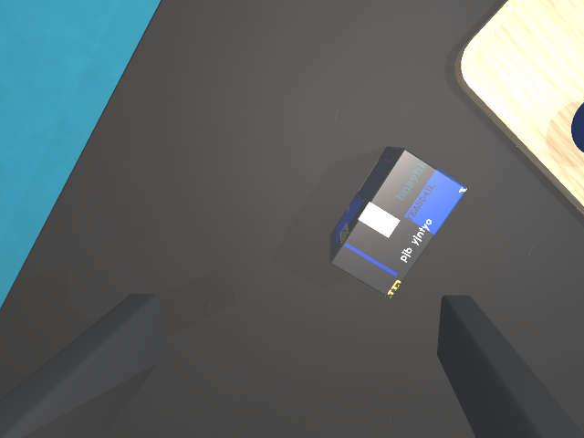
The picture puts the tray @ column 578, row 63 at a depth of 22.5 cm.
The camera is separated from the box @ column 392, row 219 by 20.0 cm.
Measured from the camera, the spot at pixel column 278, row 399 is 30.6 cm away.
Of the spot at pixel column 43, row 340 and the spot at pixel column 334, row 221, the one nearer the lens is the spot at pixel column 334, row 221.
